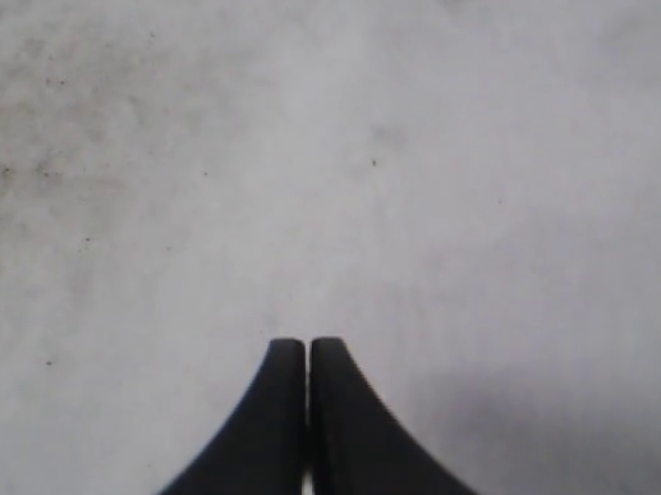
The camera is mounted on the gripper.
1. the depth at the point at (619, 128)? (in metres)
Roughly 0.179 m from the viewpoint.
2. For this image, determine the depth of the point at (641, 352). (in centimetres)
Roughly 15.6 cm from the viewpoint.
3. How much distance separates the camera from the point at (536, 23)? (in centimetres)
Approximately 20.1 cm.
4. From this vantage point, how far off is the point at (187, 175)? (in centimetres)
Depth: 22.6 cm.
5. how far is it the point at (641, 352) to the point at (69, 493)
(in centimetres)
I get 16.6 cm.
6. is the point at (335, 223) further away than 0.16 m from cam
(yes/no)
yes
